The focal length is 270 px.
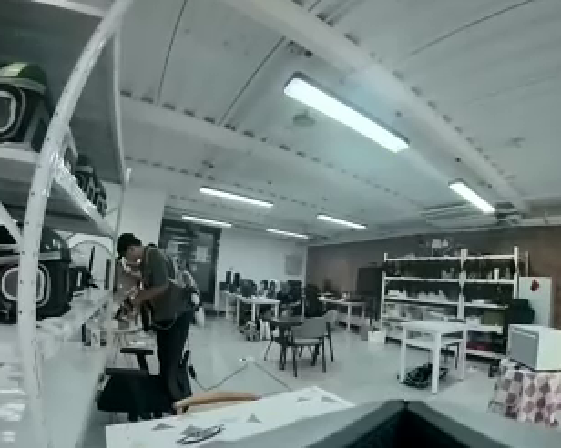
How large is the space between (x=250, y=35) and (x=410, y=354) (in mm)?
4602

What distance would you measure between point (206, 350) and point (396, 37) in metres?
4.450

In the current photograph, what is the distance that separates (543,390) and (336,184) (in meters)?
3.880

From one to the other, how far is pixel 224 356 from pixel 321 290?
3002mm

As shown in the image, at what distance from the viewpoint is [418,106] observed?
2088mm

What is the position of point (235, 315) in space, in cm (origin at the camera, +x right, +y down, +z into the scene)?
(-105.3, 198.3, 620.6)

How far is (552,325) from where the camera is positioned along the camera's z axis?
2.584 m

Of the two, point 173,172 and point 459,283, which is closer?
point 459,283

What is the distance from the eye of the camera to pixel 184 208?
6.193 metres

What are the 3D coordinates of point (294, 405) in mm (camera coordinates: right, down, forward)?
(6, 652, 908)

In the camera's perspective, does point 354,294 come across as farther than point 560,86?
Yes

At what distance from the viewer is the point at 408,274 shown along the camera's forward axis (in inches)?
194.43

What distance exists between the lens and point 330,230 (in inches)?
236.06

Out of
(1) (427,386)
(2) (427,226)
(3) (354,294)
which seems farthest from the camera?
(3) (354,294)

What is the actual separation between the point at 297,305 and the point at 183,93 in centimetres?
439.2

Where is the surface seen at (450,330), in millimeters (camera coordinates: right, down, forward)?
(1836, 1205, 2511)

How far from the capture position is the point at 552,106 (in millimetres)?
1494

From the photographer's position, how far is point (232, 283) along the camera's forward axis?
601.2cm

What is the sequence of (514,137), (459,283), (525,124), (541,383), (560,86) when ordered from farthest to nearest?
1. (459,283)
2. (514,137)
3. (525,124)
4. (560,86)
5. (541,383)

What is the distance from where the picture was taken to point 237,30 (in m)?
1.954

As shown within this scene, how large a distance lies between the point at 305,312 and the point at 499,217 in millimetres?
4394

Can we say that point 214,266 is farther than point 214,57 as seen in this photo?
Yes

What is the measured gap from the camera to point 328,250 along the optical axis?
642.8 cm
